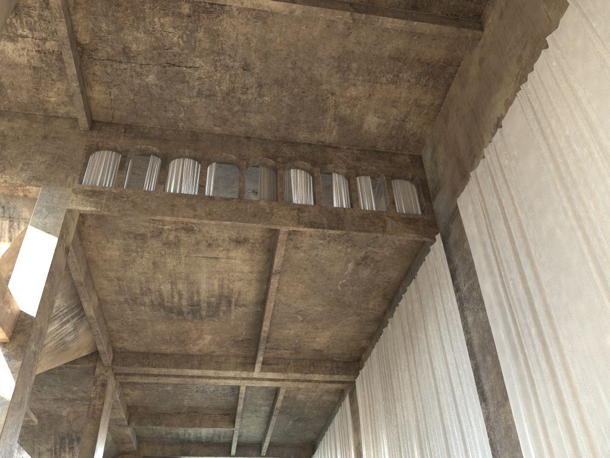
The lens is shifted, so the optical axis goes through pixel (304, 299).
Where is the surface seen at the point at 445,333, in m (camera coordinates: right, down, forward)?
(2.90, 0.70, 10.81)

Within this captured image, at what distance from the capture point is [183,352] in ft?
56.1

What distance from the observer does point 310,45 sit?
10.8 metres

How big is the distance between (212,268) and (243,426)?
11512 mm

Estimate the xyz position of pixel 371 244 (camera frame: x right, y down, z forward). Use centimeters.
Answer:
(162, -136, 1279)

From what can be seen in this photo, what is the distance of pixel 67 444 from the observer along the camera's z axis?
792 inches

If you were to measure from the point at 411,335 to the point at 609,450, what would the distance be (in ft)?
22.3

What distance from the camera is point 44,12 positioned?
10.1 m

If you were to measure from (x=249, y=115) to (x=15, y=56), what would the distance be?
194 inches

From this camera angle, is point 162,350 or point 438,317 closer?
point 438,317

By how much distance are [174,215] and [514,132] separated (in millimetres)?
6678

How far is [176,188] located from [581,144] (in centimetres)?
820

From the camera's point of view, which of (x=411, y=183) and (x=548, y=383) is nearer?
(x=548, y=383)

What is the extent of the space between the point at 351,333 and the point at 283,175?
6170 millimetres

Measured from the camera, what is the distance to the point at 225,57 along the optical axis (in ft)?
36.0

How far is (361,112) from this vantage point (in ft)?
40.1

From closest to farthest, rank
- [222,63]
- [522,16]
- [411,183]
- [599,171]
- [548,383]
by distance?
1. [599,171]
2. [548,383]
3. [522,16]
4. [222,63]
5. [411,183]

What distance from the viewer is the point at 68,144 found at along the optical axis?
11591 millimetres

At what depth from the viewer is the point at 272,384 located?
18.1 m

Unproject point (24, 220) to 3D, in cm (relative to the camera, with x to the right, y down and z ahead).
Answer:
(-595, -167, 1111)

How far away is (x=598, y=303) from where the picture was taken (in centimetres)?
644

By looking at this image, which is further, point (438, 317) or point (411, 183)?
point (411, 183)

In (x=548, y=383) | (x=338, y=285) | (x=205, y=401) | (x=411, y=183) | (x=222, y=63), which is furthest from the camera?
(x=205, y=401)
